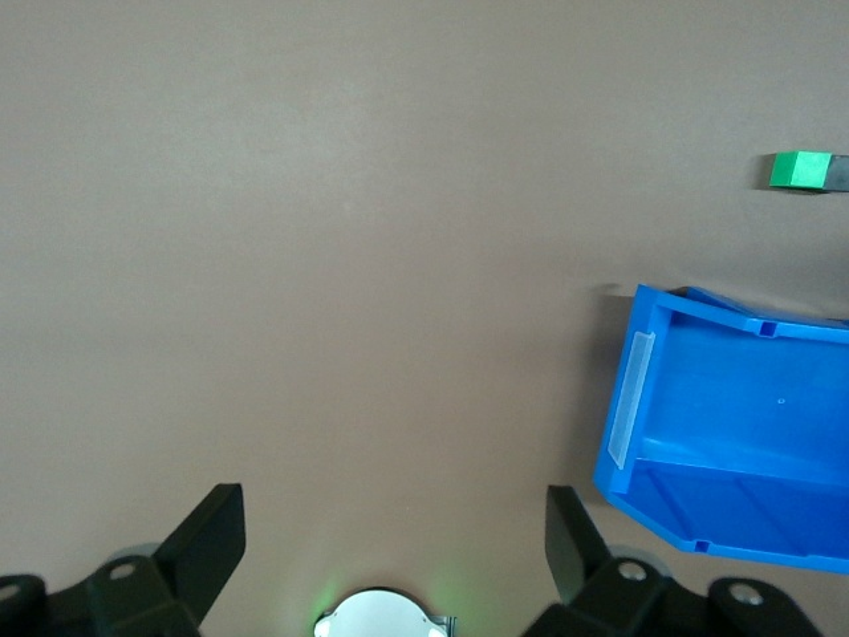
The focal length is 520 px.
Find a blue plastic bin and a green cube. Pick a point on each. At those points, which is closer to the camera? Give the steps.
Blue plastic bin: at (723, 454), depth ~ 63.2 cm
Green cube: at (797, 169), depth ~ 51.0 cm
Compare the depths: 51.0 < 63.2
Answer: green cube
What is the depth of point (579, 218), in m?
0.573
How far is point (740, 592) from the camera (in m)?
0.096
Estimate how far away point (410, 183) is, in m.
0.576
